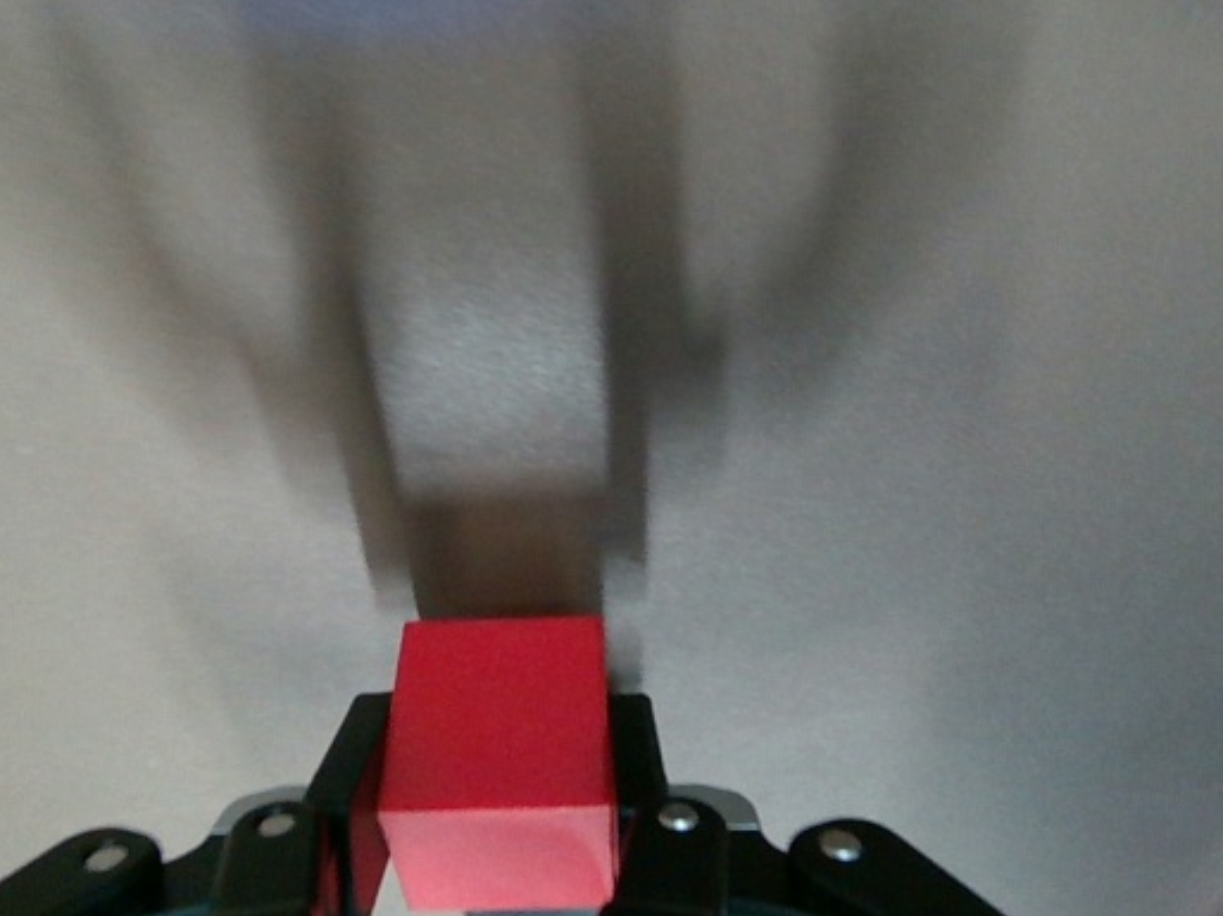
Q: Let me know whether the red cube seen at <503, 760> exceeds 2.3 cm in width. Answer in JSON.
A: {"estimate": true}
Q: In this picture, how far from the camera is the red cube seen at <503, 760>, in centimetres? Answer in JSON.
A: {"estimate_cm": 14.2}
